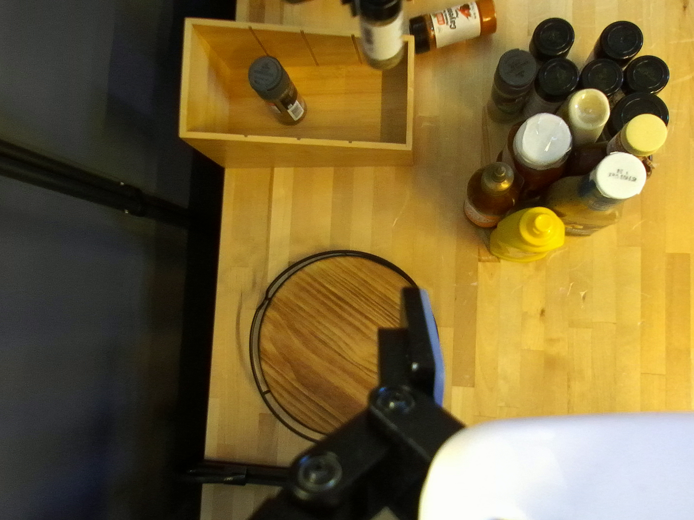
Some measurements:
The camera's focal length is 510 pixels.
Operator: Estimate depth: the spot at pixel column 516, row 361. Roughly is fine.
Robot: 63 centimetres
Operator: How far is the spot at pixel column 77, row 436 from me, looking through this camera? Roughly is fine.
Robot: 66 centimetres
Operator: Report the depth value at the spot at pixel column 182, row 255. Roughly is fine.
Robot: 91 centimetres
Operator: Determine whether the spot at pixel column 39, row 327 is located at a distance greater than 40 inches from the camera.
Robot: nope
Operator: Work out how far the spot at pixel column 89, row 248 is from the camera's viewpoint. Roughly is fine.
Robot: 69 centimetres
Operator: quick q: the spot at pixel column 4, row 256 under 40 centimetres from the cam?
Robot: nope
